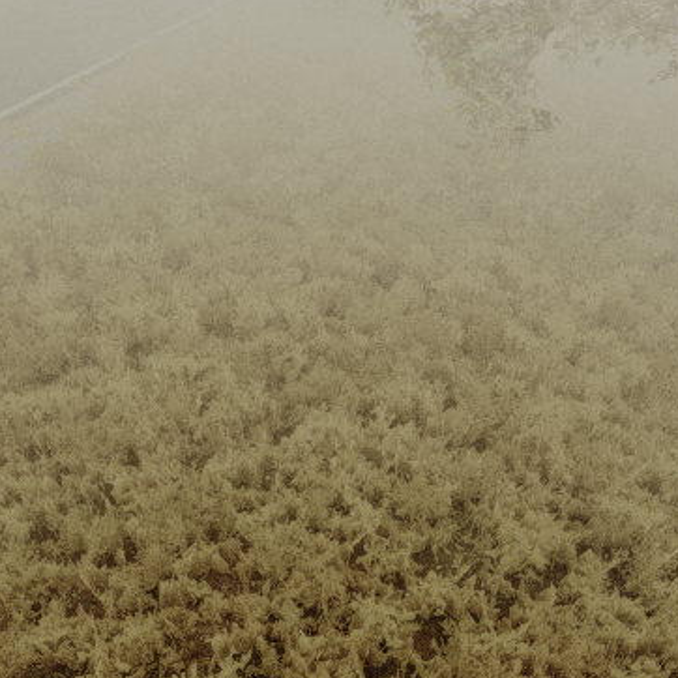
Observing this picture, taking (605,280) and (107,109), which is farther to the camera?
(107,109)

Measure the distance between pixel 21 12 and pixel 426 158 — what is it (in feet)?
50.2

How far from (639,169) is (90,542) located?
13632mm

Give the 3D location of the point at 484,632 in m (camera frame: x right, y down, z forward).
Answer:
(1.27, 2.56, 4.93)

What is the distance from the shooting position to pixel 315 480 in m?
6.27

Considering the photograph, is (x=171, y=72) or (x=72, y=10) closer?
(x=171, y=72)

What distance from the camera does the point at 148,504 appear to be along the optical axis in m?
5.60

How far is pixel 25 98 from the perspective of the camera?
14779 millimetres

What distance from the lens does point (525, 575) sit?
548cm

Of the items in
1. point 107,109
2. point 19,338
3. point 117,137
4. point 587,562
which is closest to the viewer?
point 587,562

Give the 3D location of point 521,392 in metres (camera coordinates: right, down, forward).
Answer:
(2.29, 0.69, 7.30)

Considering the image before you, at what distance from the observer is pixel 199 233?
395 inches

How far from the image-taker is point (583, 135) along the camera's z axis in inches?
581

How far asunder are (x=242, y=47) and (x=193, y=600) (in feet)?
59.9

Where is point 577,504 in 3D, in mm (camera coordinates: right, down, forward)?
(2586, 1800, 6164)

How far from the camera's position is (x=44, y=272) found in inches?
350

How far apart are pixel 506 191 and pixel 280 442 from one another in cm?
768

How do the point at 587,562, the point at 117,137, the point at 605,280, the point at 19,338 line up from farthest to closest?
the point at 117,137, the point at 605,280, the point at 19,338, the point at 587,562

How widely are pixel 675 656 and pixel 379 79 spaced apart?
51.6 ft

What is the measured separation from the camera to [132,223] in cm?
1039

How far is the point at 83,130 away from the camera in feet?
42.9

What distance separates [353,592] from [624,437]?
156 inches

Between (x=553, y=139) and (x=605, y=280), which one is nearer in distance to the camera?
(x=605, y=280)
